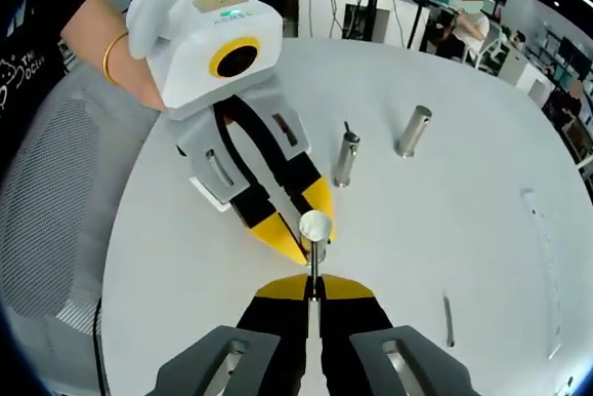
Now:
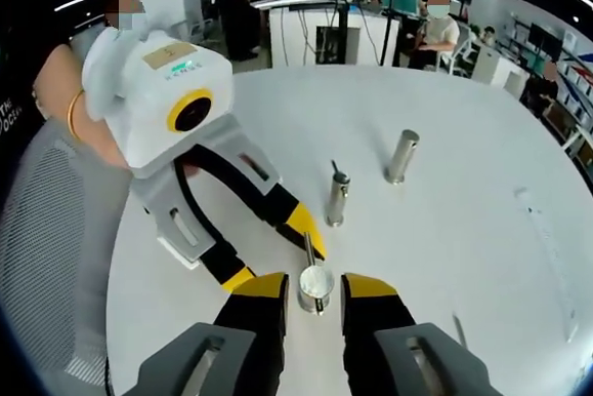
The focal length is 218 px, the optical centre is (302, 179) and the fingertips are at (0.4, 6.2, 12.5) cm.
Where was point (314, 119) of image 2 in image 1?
[335, 87]
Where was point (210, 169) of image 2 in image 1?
[242, 123]
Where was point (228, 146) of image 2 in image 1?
[264, 103]
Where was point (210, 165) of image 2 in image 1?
[243, 119]
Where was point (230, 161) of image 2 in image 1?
[263, 119]
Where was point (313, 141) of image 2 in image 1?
[331, 107]
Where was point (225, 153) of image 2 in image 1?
[259, 110]
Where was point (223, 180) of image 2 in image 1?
[253, 136]
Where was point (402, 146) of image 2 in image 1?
[415, 120]
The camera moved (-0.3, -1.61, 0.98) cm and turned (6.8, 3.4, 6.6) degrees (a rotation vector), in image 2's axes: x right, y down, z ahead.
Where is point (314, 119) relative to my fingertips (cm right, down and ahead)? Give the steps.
Match in image 1: (335, 87)
Lens distortion: small
With the camera's turn undone = (335, 87) rotated by (-6.8, -3.4, -6.6) degrees = (312, 114)
Shift in y = 114 − 119 = -5 px, too small to triangulate
Estimated depth ≈ 32.4 cm
Right of the camera ≈ 1.8 cm
Down from the camera ≈ -9.1 cm
Offset = (right, down, depth) − fingertips = (1.8, -9.1, 32.4) − (0.4, 6.2, 12.5) = (1.4, -15.3, 19.9) cm
Between the fingers? no
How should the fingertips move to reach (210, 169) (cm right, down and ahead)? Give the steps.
Match in image 1: (242, 123)
Lens distortion: too large to triangulate
Estimated depth ≈ 14.4 cm
Right of the camera ≈ -6.5 cm
Down from the camera ≈ -0.7 cm
Offset = (right, down, depth) − fingertips = (-6.5, -0.7, 14.4) − (0.4, 6.2, 12.5) = (-6.9, -6.9, 1.9) cm
Between the fingers? no
